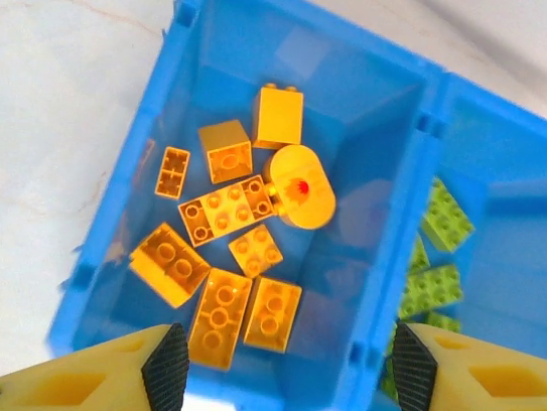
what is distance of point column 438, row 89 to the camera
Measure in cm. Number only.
22.9
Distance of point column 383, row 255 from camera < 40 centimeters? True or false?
True.
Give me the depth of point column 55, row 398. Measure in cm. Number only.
6.7
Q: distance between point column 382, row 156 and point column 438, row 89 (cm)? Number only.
5.3
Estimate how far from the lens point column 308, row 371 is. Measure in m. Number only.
0.242
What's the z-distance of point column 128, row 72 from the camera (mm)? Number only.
295
